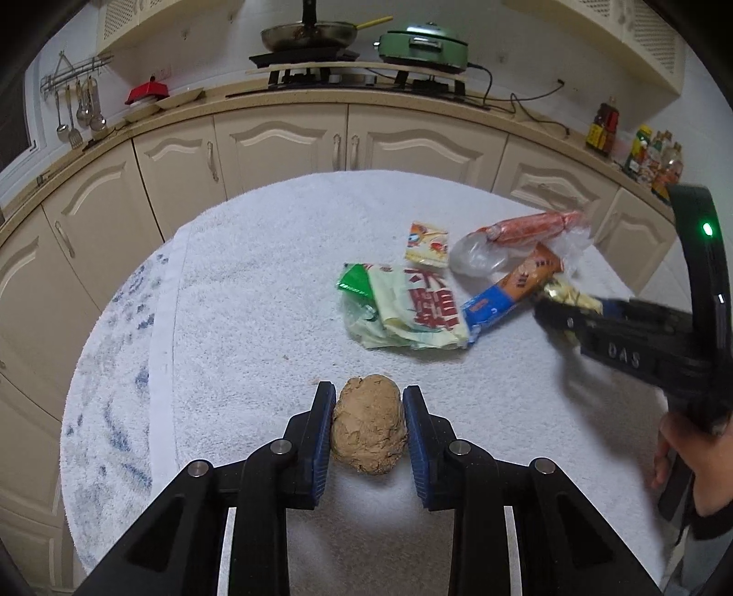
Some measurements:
From the lens, the white towel-covered table @ [256, 284] is about 20.3 centimeters away.
Measured in 3D, the distance from the small cream carton @ [426, 245] to the point at [368, 446] is 16.8 centimeters.
Along the camera's viewing axis, the crumpled brown paper ball @ [368, 425] is 11.2 centimeters out.
